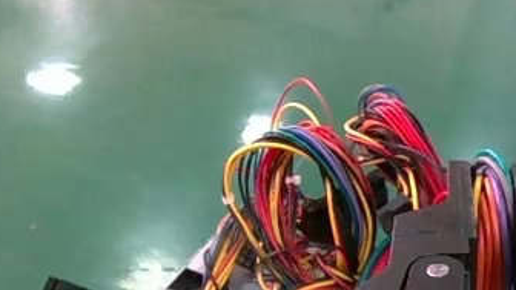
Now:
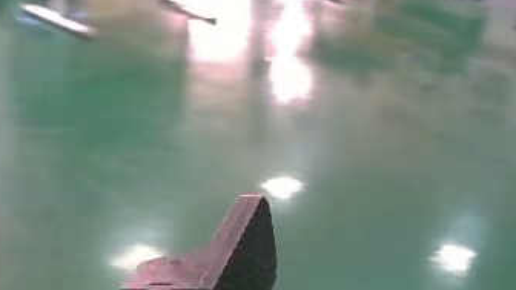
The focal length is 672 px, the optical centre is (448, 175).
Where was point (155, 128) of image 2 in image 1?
out of view
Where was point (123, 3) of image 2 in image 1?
out of view
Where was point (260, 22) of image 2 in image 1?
out of view
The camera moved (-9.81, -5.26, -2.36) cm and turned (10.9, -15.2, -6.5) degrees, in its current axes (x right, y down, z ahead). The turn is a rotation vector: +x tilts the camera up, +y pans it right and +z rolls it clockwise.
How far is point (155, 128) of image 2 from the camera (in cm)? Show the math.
Same point in image 1: out of view, so can't triangulate
Depth by eye: about 236.9 cm
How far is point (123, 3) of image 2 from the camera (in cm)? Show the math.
Same point in image 1: out of view, so can't triangulate
Depth by eye: about 343.6 cm
